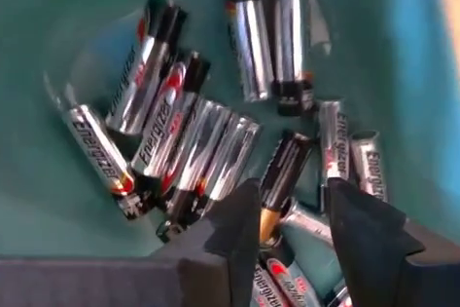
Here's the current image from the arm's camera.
Toward which side of the frame must the silvery battery at (x=85, y=122) be moved to get to the copper-tipped battery at (x=292, y=151)? Say left or right.
=> Right.
Does the width of the silvery battery at (x=85, y=122) exceed 24 mm?
=> Nope.
